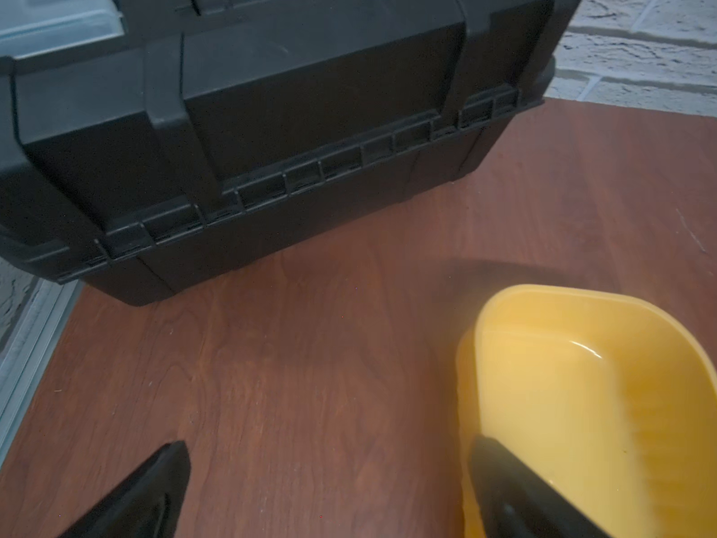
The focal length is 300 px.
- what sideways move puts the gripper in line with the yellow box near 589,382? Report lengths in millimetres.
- 227 mm right.
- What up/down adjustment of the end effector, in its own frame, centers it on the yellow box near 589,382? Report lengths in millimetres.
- 107 mm down.
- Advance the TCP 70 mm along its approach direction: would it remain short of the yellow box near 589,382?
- Yep.
